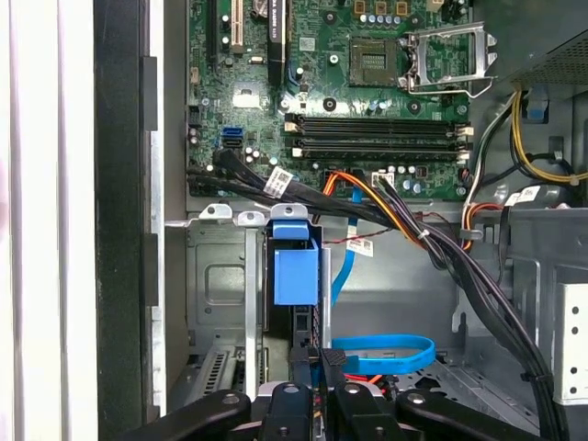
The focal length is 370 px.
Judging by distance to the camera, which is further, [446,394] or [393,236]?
[393,236]

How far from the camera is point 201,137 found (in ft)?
0.999

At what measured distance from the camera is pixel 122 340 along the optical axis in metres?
0.152

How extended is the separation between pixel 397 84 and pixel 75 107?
28.3 cm

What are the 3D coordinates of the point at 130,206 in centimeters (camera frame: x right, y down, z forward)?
(-6.7, -0.8, 15.2)

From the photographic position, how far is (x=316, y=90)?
31.3cm

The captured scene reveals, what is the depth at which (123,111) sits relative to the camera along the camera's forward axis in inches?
5.92

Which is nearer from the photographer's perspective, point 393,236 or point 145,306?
point 145,306

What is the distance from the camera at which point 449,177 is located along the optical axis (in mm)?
322

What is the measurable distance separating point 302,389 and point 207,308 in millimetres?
222

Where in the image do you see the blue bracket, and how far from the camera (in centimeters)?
(296, 266), 17.3 centimeters

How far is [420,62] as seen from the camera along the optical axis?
31.3 cm

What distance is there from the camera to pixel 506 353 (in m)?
0.276

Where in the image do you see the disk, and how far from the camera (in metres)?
[303, 323], 0.180 metres

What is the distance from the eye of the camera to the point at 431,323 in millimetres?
342

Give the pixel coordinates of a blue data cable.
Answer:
[395,366]

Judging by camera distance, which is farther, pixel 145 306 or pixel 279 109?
pixel 279 109

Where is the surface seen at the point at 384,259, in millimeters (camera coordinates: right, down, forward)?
(86, 32, 339)

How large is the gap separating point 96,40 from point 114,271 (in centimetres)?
9.6

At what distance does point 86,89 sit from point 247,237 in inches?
9.80
